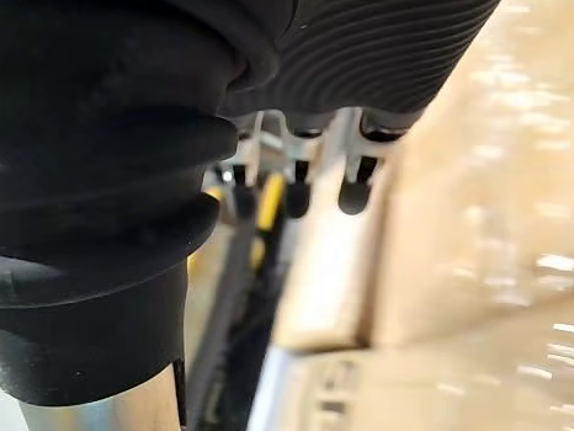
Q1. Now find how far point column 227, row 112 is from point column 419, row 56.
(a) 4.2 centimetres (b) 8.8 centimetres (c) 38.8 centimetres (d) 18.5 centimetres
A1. a

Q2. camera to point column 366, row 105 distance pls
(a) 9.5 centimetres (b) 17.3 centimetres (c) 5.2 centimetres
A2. a

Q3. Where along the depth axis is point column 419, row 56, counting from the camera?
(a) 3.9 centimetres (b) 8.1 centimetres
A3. b

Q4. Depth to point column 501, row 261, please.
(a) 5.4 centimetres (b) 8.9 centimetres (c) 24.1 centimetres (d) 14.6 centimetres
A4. d

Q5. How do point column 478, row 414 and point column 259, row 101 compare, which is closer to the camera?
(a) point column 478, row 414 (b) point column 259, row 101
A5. b

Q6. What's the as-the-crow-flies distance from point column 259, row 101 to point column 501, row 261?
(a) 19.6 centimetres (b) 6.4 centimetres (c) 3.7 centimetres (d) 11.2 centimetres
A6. d

